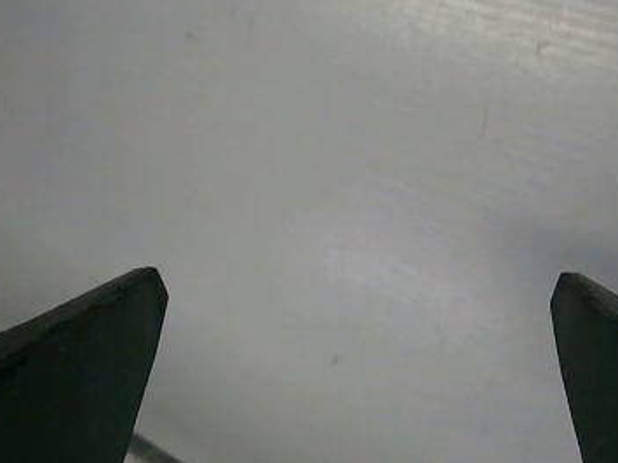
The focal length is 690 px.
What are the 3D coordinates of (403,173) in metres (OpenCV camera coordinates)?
(0.042, -0.026, 0.301)

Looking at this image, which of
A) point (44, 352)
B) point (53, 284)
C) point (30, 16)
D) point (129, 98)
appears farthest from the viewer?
point (53, 284)

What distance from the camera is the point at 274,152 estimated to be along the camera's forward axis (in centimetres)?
33.5

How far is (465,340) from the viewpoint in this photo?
11.82 inches

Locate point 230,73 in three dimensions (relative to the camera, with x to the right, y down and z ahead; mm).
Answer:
(-38, -78, 340)

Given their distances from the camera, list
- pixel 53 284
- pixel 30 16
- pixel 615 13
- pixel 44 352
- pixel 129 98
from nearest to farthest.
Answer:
1. pixel 44 352
2. pixel 615 13
3. pixel 129 98
4. pixel 30 16
5. pixel 53 284

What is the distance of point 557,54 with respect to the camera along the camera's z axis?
25.6 cm

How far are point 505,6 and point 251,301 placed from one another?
0.193 metres

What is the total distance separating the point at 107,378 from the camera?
0.128 m

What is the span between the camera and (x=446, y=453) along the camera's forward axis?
1.039 ft

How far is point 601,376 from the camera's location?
0.114 m

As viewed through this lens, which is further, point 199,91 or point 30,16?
point 30,16

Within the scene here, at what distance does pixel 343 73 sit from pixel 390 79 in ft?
0.077

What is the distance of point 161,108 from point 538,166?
20.2cm

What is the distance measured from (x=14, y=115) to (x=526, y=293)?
0.324m

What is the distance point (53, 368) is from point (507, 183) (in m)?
0.210

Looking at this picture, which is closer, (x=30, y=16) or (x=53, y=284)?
(x=30, y=16)

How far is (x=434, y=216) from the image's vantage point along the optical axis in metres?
0.297

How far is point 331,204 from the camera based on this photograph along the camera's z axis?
0.323m

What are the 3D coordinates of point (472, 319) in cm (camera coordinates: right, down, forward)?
(7.2, 3.8, 29.6)

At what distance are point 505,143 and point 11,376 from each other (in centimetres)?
22.1

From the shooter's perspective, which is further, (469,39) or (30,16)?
(30,16)

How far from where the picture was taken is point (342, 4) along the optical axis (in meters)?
0.301
